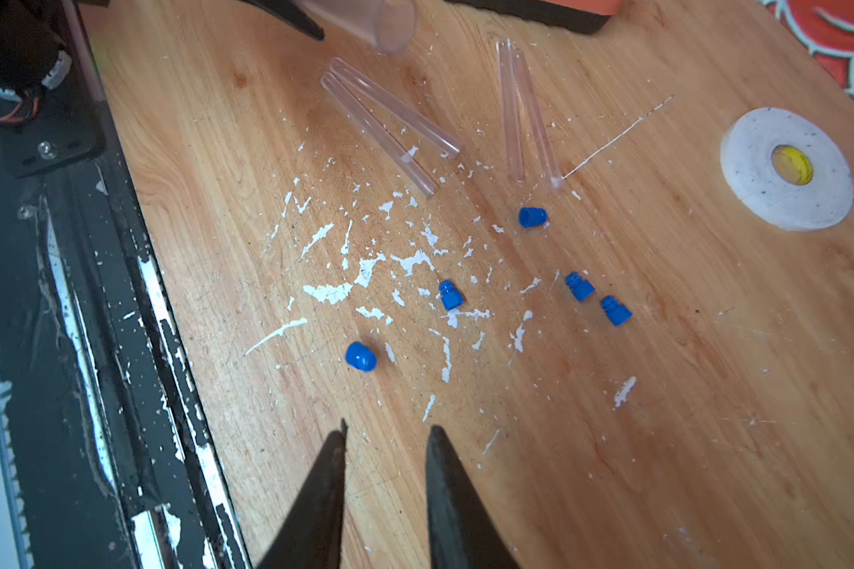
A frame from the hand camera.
I need to center on the test tube at pixel column 354, row 108. Shift left or right? Return JSON. Answer: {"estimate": "left"}
Estimate the distance between the fingertips and the blue stopper at pixel column 361, row 357. In centimeters, please. Return JSON. Answer: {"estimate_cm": 17.3}
Along the line the hand is pointing, how far ahead of the fingertips does the test tube at pixel column 354, row 108 lie? In centimeters, please. Return JSON. Answer: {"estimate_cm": 29.1}
